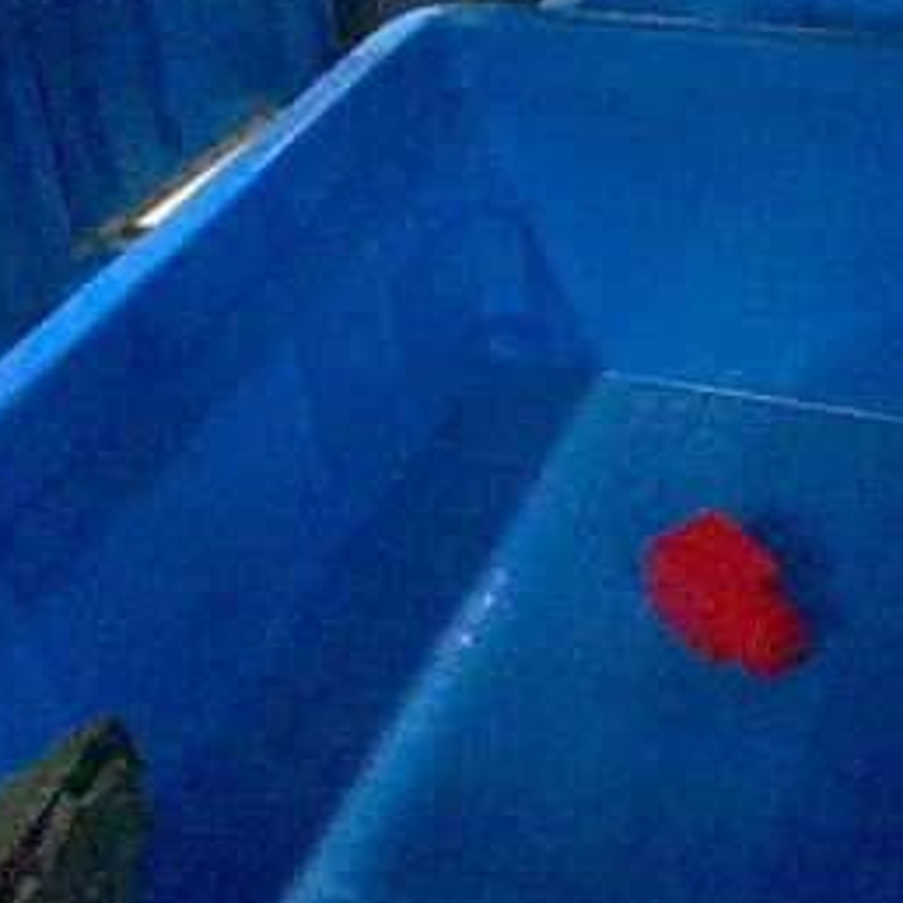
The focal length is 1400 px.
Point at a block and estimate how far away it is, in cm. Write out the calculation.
Position in the image: (719, 593)
Endpoints: (661, 532), (792, 663)
Size in the image = √((792 − 661)² + (663 − 532)²) = 185 px
Real size ≈ 6.4 cm
Depth = focal length × real size ÷ size in the image = 1400 × 6.4 ÷ 185 = 48.4 cm
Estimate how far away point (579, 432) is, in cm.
59.0
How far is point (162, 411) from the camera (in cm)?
41.2
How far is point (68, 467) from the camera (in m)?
0.376
